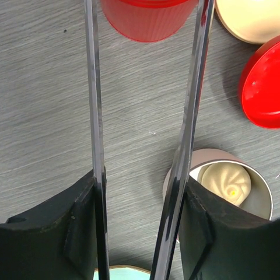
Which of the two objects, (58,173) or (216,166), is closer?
(216,166)

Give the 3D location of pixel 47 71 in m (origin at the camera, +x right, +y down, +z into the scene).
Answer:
(-0.108, -0.080, 0.296)

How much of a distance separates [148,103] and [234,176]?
132mm

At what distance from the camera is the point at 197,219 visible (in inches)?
3.14

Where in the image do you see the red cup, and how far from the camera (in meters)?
[146,20], 0.192 meters

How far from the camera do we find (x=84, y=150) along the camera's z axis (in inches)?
12.46

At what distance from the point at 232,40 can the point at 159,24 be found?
0.414ft

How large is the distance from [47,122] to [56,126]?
12 mm

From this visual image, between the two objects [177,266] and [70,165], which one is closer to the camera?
[70,165]

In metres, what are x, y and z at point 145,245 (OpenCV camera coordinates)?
(0.008, 0.145, 0.346)

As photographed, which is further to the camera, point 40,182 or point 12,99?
point 40,182

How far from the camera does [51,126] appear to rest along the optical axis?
0.310 meters

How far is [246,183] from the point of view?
0.291 metres

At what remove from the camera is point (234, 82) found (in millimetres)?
304

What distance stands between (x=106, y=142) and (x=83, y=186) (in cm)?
20.8

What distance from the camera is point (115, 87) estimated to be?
0.302 m

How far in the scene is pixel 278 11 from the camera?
0.916 feet

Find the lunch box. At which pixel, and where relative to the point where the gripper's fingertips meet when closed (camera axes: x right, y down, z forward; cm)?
(262, 186), offset (13.7, 3.3, 12.6)

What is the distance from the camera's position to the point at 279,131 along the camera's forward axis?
0.317m
